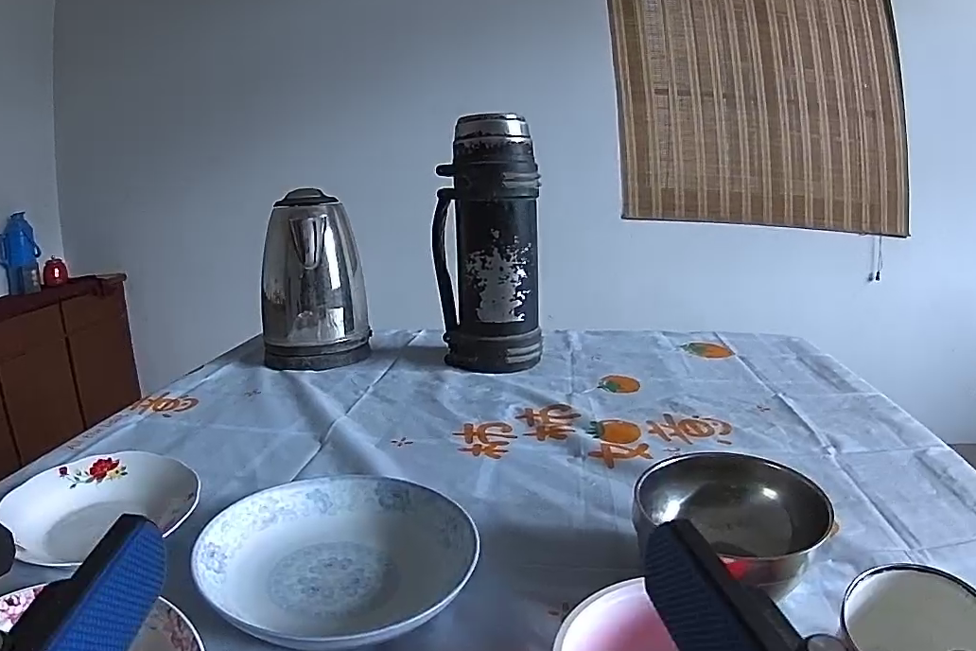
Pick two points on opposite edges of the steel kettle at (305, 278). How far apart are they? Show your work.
Real span: about 14.3 cm
Endpoints: (262, 282), (361, 275)
Span in the image = sqrt((361 - 262)^2 + (282 - 275)^2) = 99 px
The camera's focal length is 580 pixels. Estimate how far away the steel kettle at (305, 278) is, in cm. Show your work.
Distance = focal length * real span / span in the image = 580 * 14.3 / 99 = 83.8 cm
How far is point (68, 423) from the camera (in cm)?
216.7
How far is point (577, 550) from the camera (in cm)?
36.6
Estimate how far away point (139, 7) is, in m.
2.118
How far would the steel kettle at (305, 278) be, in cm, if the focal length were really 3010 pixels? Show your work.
Distance = focal length * real span / span in the image = 3010 * 14.3 / 99 = 434.8 cm
